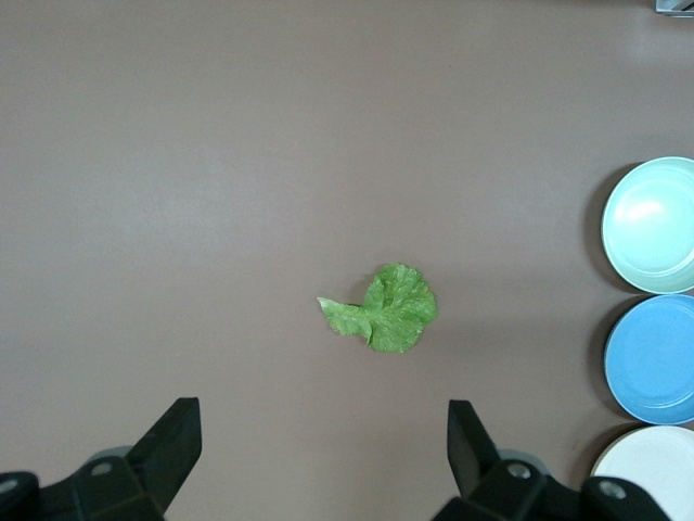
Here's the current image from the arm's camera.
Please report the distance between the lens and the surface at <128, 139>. Its depth is about 59.2 cm.
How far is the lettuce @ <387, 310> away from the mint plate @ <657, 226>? It comes to 42.2 cm.
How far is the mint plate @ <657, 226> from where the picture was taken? Depth: 61.9 cm.
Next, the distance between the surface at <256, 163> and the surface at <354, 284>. roughly 22.4 cm
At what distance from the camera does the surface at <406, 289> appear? About 61.2 cm.
